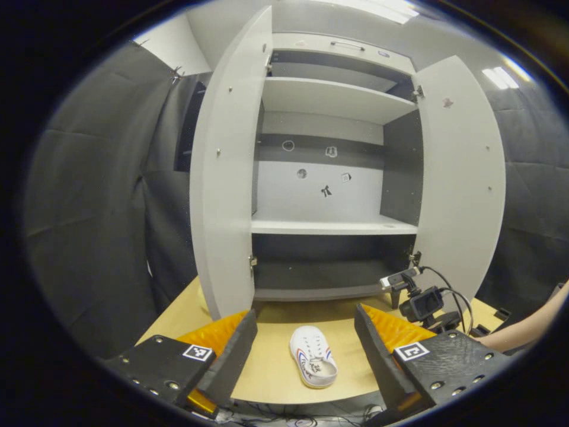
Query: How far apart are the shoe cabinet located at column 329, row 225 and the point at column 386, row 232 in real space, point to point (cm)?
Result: About 15.7 centimeters.
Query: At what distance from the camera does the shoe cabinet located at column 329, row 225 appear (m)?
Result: About 0.492 meters.
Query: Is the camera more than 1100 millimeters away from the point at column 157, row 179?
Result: No.
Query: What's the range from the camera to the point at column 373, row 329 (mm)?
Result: About 93 millimeters.
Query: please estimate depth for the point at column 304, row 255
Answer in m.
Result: About 0.709 meters.
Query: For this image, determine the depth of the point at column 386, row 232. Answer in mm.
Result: About 451 millimeters.
